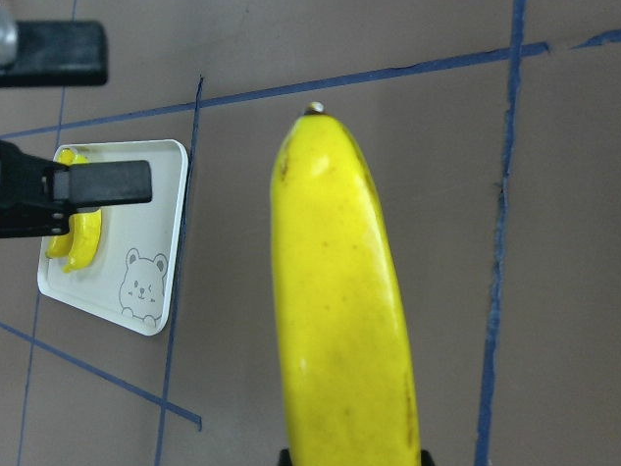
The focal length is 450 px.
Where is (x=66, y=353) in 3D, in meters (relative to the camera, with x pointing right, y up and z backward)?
(-0.408, -0.202, -0.759)

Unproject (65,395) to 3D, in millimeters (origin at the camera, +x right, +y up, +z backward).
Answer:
(-404, -268, -748)

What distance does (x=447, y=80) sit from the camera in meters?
0.400

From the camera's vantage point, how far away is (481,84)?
0.382m

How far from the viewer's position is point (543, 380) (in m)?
0.335

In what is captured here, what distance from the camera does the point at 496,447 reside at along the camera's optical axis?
34.9 centimetres

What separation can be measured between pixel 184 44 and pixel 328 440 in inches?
24.89

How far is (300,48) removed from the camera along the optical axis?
0.508m

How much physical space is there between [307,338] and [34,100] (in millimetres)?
1024

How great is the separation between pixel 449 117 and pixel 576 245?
0.485 feet

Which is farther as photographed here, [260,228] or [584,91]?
[260,228]

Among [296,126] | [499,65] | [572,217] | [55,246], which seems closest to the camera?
[296,126]

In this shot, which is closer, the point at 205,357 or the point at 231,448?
the point at 231,448

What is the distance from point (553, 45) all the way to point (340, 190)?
0.311m

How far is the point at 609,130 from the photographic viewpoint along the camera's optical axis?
1.061ft

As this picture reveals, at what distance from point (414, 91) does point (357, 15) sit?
0.114 metres

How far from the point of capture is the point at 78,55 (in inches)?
6.28

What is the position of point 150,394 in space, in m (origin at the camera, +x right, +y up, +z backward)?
(-0.216, -0.219, -0.614)

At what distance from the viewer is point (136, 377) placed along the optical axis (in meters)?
0.635

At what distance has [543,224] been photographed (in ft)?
1.128

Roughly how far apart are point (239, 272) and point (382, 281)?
41.8 cm

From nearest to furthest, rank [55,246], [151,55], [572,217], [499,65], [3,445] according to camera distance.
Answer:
[572,217]
[499,65]
[151,55]
[55,246]
[3,445]

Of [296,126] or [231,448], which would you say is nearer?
[296,126]
